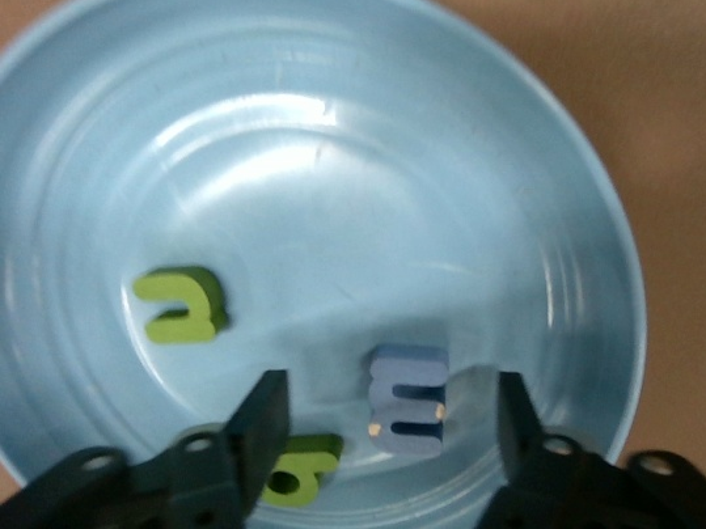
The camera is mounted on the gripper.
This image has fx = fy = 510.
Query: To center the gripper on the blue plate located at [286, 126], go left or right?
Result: left
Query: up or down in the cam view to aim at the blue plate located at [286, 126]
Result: up
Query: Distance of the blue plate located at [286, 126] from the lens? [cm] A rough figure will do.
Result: about 15 cm
